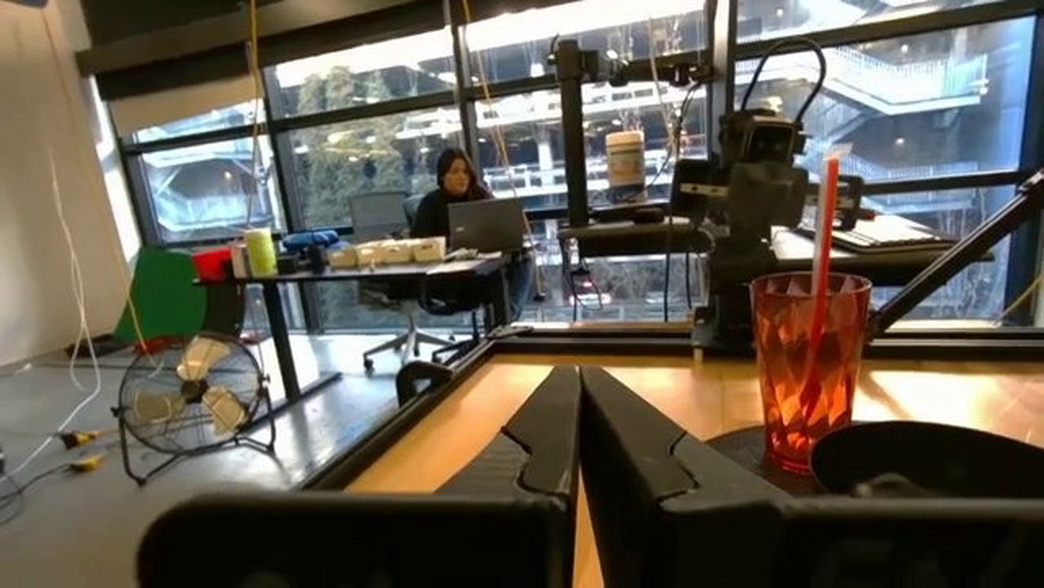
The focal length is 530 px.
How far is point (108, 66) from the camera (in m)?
4.131
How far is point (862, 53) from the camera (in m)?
2.755
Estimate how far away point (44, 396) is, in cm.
377.3
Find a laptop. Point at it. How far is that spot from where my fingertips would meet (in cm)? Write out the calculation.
Where the fingertips would meet: at (576, 391), depth ≈ 11.0 cm
Laptop: at (486, 221), depth ≈ 248.4 cm
Ahead = object depth − fingertip depth = 248.4 − 11.0 = 237.4 cm
Right of the fingertips ≈ -19.8 cm
Down from the fingertips ≈ -38.5 cm
Straight-line distance = √(ahead² + right² + down²) = √(237.4² + (-19.8)² + (-38.5)²) = 241.3 cm
